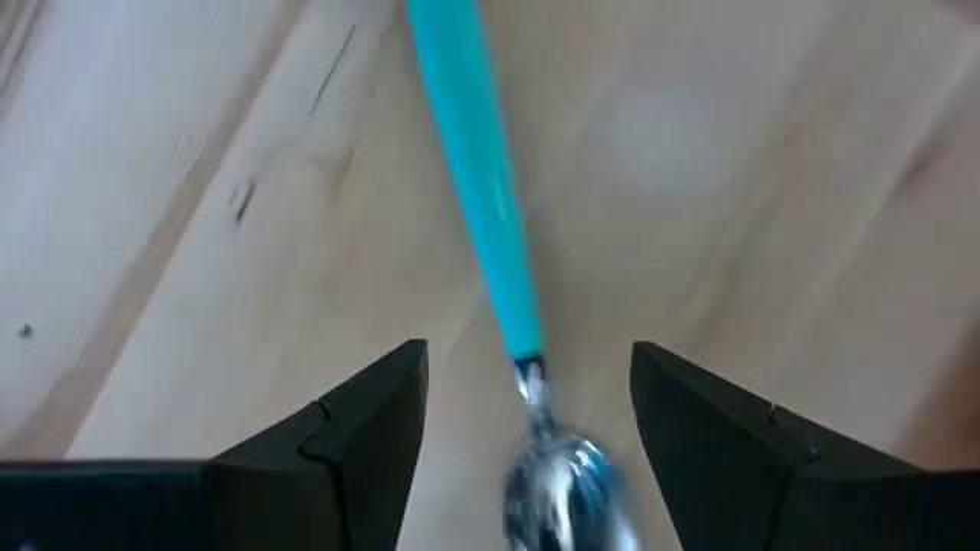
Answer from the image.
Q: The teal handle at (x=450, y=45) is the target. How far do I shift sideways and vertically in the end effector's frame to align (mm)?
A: The gripper should go 22 millimeters to the left and 70 millimeters up.
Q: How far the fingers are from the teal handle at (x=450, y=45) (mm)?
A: Around 91 millimeters to the teal handle.
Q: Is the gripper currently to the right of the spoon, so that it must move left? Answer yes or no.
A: no
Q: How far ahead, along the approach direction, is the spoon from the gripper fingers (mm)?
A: 23 millimeters along the approach axis.
